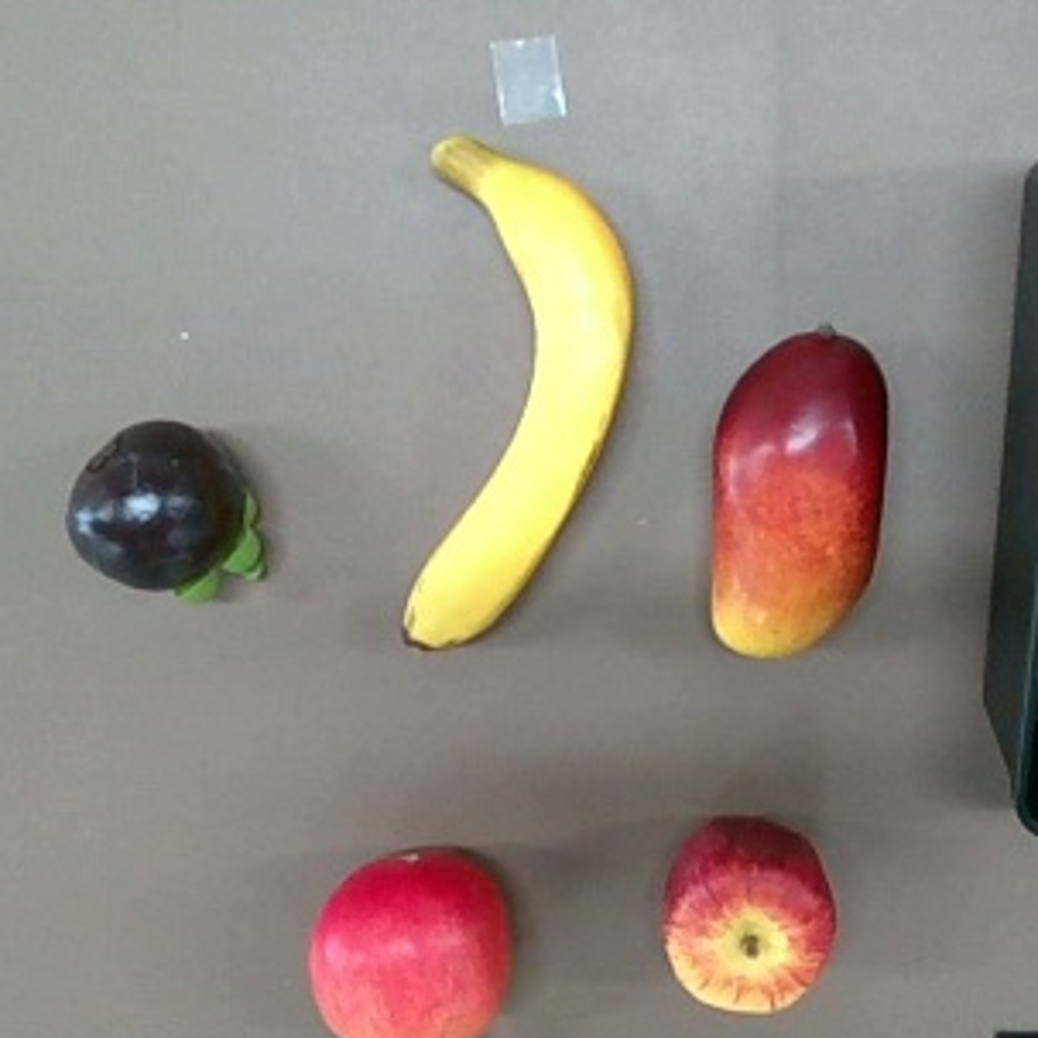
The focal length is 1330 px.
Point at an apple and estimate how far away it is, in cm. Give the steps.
Pixel: (751, 916)
Opposite edges: (748, 820), (748, 1012)
Span in pixels = 1012 − 820 = 192 px
Actual span ≈ 7.1 cm
Depth = focal length × actual span / span in pixels = 1330 × 7.1 / 192 = 49.2 cm
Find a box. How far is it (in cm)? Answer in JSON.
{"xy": [1036, 450], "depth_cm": 44.0}
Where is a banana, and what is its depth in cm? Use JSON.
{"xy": [539, 392], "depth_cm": 48.4}
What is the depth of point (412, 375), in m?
0.511
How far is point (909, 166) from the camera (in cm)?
49.7
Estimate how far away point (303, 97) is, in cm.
49.1
